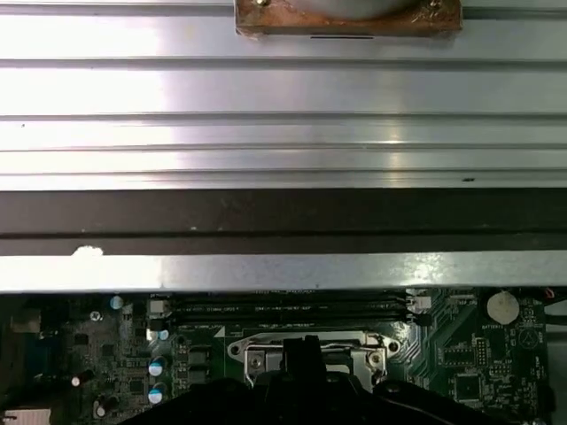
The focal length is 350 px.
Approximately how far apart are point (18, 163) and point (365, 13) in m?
0.259

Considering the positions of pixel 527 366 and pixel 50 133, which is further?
pixel 50 133

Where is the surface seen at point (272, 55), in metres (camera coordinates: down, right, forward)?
(-0.112, -0.006, 0.244)

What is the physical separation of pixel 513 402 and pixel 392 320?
8.9 centimetres

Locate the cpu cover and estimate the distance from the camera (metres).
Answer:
[368, 348], 0.205 metres

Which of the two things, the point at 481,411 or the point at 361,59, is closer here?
the point at 481,411

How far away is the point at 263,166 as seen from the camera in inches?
9.73

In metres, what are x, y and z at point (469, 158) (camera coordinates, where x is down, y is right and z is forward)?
(-0.042, 0.136, 0.252)

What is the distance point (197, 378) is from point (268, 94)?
187 millimetres

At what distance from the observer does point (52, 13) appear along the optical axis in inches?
9.36

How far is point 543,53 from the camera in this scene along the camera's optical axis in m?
0.249

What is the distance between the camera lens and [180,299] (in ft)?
0.653

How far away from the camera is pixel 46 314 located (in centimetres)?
18.8

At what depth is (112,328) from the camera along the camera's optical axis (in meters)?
0.206

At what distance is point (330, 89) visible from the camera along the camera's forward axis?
0.805 feet

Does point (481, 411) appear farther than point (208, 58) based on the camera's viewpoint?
No

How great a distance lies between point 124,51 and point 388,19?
183mm

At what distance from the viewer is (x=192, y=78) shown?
0.242 metres
